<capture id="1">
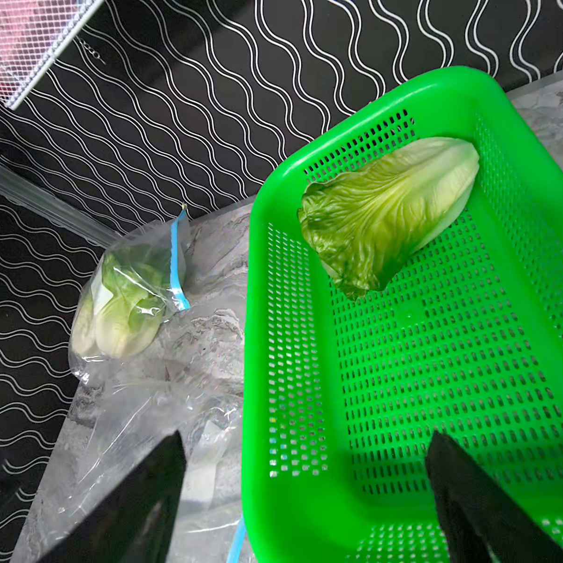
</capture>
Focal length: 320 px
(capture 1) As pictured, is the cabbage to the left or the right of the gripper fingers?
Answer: right
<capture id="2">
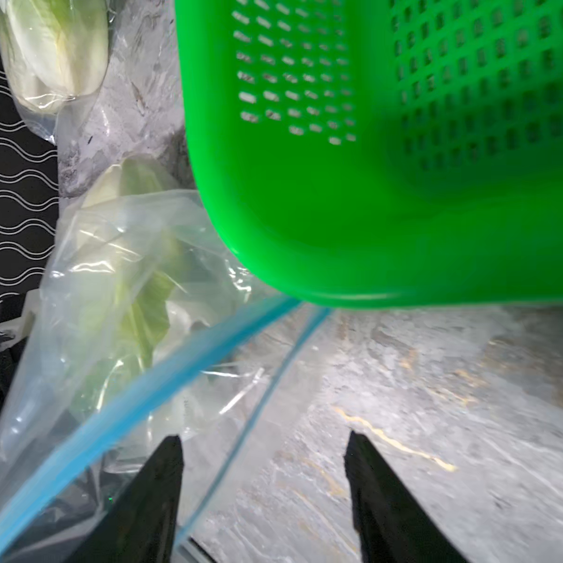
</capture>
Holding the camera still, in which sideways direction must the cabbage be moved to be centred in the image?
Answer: right
